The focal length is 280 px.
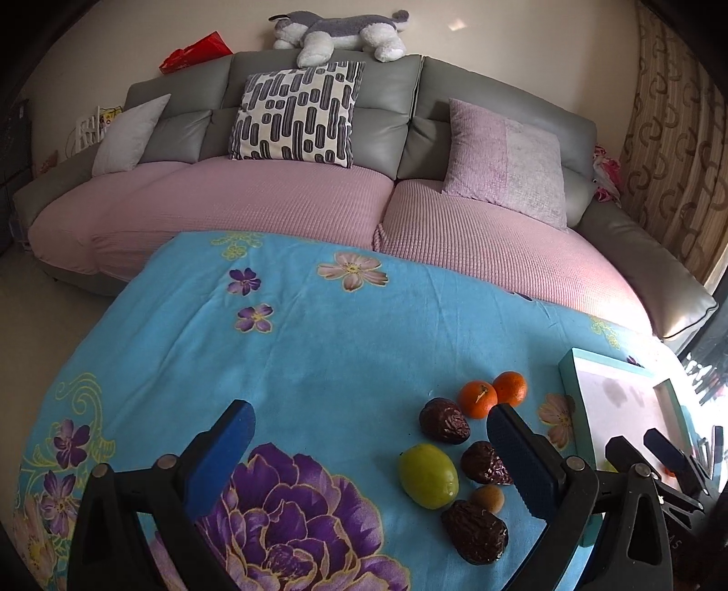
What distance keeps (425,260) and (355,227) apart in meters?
0.142

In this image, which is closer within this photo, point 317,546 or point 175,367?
point 317,546

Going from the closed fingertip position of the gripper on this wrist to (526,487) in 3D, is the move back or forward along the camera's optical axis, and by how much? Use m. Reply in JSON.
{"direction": "back", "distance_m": 0.061}

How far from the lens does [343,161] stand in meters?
0.696

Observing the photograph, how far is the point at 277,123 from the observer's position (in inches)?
24.18

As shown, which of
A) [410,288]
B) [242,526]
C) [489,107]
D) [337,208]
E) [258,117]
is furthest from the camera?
[489,107]

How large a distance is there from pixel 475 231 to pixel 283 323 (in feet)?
1.382

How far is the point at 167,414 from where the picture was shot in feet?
0.576

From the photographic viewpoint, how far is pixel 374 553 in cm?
14.0

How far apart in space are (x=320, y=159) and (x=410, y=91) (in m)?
0.480

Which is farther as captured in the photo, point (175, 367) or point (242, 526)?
point (175, 367)

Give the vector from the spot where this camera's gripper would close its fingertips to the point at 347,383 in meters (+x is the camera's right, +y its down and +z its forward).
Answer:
(-0.019, 0.020, 0.107)

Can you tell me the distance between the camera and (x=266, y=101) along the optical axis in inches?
23.40

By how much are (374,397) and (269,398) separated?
0.089m

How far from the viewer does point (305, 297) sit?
0.301 metres

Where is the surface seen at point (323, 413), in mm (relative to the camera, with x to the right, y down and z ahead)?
(-37, 74, 214)

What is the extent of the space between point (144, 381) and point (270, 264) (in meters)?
0.206

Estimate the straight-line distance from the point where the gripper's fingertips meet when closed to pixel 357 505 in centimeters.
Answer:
9.9

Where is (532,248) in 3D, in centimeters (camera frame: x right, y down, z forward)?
(34.2, -15.1, 49.9)

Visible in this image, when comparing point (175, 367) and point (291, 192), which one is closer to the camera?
point (175, 367)

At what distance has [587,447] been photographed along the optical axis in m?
0.189

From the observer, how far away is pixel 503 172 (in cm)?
62.0

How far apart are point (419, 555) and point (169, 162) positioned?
1305 millimetres

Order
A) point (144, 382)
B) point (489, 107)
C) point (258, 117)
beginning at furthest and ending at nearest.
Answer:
point (489, 107), point (258, 117), point (144, 382)

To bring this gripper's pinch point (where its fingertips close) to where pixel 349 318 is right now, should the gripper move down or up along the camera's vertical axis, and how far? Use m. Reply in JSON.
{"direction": "up", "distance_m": 0.037}

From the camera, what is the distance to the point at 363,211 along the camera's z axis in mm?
542

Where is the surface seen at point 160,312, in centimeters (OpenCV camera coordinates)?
(-22.8, -0.9, 24.4)
